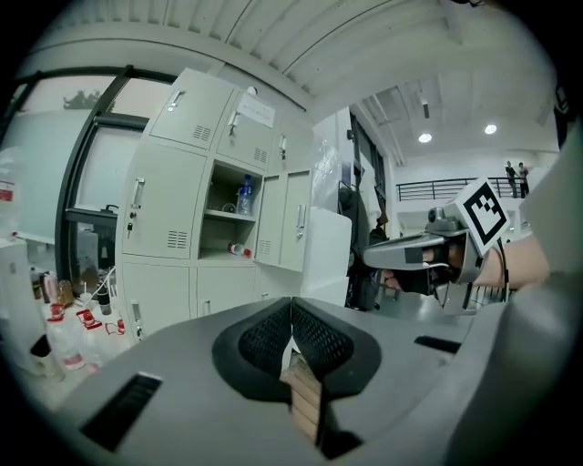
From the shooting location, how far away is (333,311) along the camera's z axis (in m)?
0.08

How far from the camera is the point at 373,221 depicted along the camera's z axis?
1.38 m

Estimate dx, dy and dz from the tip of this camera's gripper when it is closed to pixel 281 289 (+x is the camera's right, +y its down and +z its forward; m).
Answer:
(-0.067, 0.293, 0.660)

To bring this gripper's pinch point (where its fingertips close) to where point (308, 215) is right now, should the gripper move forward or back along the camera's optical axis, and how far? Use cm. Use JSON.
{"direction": "forward", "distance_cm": 42.8}

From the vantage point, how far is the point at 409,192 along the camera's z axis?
5.04 meters

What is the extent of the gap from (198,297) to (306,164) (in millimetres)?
967

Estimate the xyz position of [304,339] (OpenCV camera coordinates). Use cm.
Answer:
(1.0, 7.9, 8.6)

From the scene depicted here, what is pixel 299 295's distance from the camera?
0.87m

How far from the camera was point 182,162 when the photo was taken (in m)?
0.43

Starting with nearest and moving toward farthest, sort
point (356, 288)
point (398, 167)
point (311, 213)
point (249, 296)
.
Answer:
1. point (249, 296)
2. point (311, 213)
3. point (356, 288)
4. point (398, 167)

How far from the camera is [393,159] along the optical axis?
5245 mm

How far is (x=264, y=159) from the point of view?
0.67m

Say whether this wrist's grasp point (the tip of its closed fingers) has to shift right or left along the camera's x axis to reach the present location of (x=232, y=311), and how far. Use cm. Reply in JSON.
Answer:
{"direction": "left", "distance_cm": 4.5}

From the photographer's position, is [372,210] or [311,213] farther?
[372,210]

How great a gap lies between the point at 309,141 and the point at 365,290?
173.4 centimetres

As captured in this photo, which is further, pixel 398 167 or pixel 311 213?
pixel 398 167

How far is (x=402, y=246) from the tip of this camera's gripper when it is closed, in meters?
0.12

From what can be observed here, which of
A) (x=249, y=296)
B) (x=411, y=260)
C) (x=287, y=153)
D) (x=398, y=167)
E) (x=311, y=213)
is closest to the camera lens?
(x=411, y=260)

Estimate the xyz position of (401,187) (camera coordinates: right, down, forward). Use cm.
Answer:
(519.9, -203.7, 535.2)

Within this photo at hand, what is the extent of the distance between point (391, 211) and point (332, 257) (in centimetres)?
542.9

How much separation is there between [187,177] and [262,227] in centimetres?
39.6

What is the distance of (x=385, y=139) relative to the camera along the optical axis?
169.44 inches

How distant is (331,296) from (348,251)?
1.350 feet

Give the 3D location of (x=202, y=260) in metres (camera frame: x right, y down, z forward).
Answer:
(-0.363, 0.123, 0.505)

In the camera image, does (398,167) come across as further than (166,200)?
Yes

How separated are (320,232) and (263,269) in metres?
0.44

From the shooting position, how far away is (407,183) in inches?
199.64
